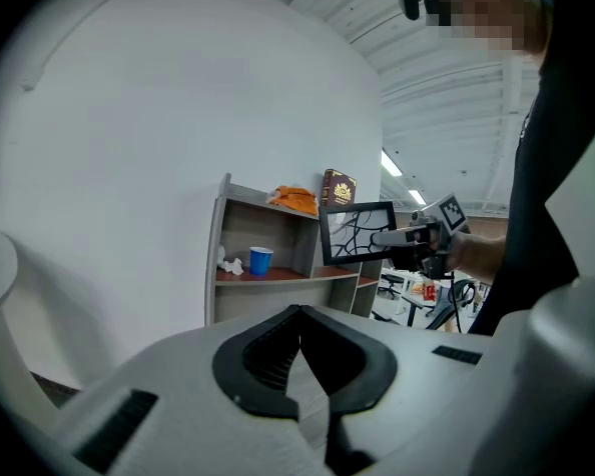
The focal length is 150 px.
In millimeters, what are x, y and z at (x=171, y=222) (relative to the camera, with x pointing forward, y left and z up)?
(370, 371, 43)

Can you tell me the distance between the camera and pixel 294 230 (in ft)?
2.015

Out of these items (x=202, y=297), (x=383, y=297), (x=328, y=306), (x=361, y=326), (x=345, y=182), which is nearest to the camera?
(x=361, y=326)

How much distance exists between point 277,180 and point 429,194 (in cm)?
556.7

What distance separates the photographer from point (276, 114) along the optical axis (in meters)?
0.492

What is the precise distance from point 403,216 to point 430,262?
21.647ft

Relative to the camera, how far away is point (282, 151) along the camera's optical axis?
1.752 ft

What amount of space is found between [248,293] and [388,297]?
3775mm

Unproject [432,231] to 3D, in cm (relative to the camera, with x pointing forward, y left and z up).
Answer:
(21.9, -24.2, 1.0)

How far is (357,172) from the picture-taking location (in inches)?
31.89

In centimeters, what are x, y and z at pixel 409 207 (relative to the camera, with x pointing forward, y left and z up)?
(524.8, -453.1, 120.8)

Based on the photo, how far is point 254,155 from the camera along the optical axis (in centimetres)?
47.8

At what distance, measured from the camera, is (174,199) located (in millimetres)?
365

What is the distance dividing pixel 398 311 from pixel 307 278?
2876 millimetres

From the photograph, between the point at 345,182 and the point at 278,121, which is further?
the point at 345,182

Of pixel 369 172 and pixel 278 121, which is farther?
pixel 369 172

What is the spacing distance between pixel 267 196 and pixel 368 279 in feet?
2.465

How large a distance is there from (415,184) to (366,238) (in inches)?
191.21

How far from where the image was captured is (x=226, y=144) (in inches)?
16.50

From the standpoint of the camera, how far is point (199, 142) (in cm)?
37.2

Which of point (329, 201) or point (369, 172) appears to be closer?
point (329, 201)

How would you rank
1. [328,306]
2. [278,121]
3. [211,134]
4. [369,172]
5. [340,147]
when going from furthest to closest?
[369,172] → [328,306] → [340,147] → [278,121] → [211,134]

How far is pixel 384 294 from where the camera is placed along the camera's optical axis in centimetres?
340.4
